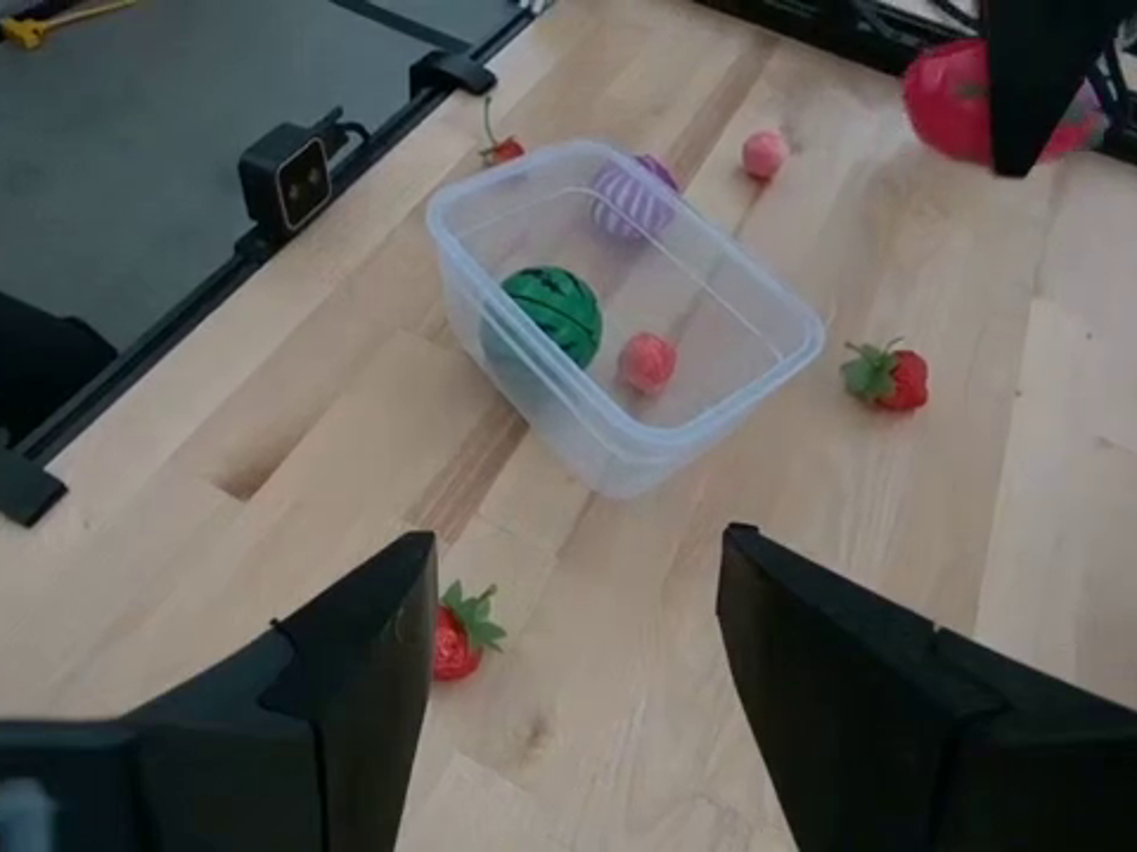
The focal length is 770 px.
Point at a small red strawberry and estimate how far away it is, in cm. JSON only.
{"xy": [884, 375], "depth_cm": 41.5}
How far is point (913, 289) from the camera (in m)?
0.481
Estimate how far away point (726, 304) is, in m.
0.376
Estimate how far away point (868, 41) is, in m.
0.616
